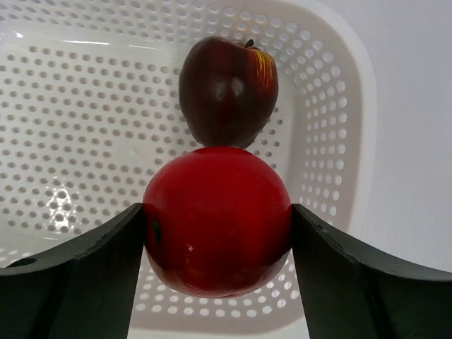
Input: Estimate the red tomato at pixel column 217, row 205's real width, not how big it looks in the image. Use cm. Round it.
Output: 7
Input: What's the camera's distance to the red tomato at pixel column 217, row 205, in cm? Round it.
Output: 11
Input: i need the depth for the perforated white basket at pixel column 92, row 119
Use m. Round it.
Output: 0.25
